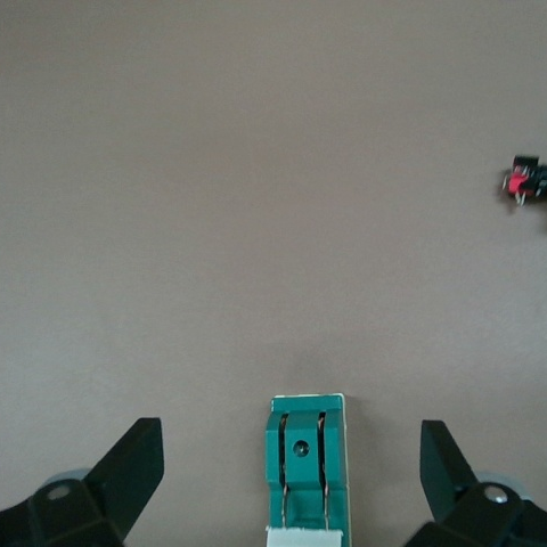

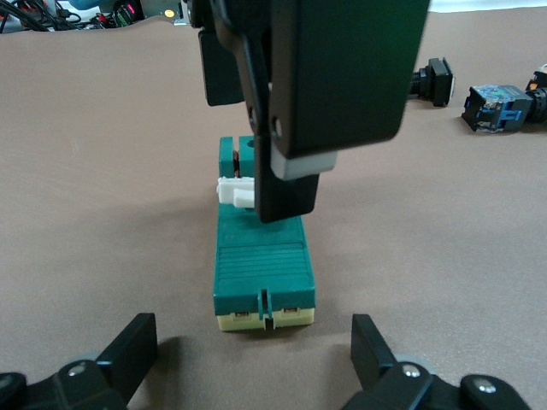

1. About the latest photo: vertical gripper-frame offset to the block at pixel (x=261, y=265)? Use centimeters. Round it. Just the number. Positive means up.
4
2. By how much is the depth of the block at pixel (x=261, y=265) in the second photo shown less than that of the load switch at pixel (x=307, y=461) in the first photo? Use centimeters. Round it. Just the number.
9
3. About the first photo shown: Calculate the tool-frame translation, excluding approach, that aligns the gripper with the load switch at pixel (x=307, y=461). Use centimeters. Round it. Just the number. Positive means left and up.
(0, -4)
